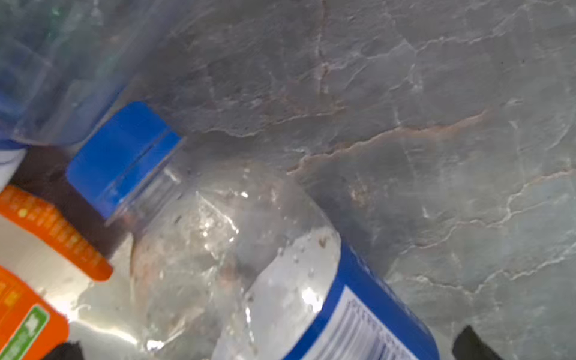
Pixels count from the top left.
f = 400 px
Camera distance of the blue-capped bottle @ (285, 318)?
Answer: 4 inches
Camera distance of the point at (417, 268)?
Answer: 7 inches
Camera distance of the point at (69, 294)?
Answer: 5 inches
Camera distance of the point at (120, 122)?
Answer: 4 inches
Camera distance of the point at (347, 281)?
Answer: 5 inches
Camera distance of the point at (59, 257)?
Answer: 5 inches
